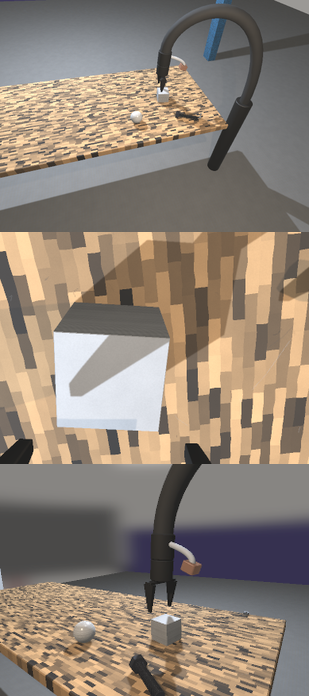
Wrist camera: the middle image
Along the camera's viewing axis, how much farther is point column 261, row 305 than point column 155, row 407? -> 0.042m
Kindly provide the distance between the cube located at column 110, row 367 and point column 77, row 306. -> 0.054m
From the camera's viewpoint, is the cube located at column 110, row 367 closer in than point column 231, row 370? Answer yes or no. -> yes
